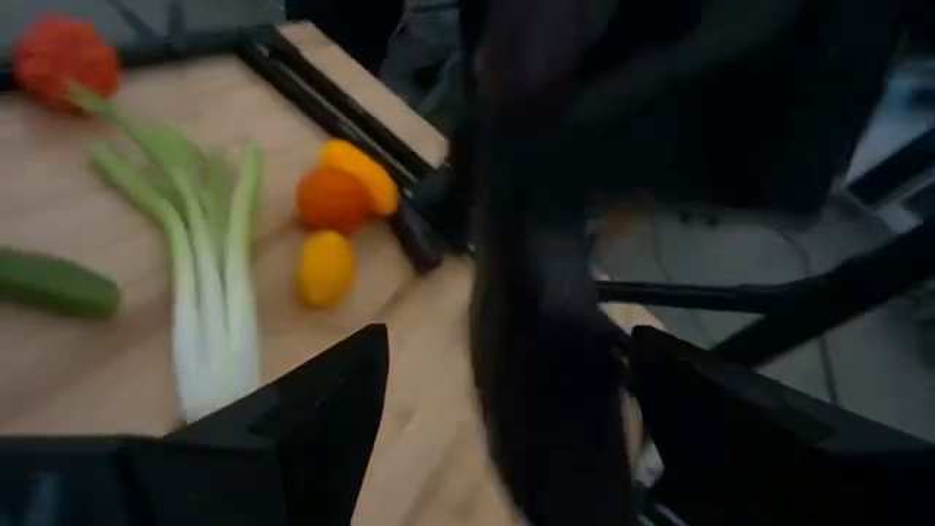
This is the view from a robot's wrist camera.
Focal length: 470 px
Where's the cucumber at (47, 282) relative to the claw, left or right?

Left.

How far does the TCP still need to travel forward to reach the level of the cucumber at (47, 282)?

20.8 cm.

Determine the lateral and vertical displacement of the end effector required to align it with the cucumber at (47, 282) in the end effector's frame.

30.9 cm to the left, 6.7 cm down.

